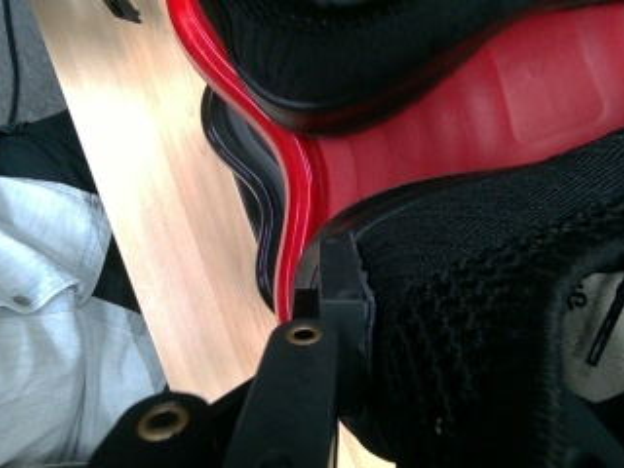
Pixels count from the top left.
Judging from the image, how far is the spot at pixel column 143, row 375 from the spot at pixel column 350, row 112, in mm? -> About 506 mm.
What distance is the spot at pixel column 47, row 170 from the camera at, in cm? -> 54 cm from the camera.
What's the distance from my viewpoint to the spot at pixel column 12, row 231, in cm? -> That's 49 cm.
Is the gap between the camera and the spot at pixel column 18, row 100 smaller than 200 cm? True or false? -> True.
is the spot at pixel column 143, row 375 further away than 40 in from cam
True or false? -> False.
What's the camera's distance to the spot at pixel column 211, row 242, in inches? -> About 20 in.
